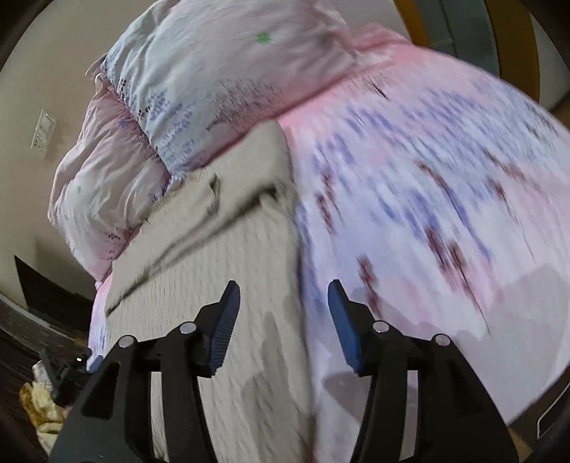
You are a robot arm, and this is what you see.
### Give the pixel coordinates of any sheet. Don't guess: give 'unknown' if it isn't shown.
(428, 199)

### Say the depth of pixel (390, 100). A rough figure will do. Say it as you would aloud.
one hundred ninety-four millimetres

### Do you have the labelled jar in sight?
nope

### What's the range from the camera to pixel (309, 255)? A rough figure will do. Say it as you would aloud.
one hundred fifty-six millimetres

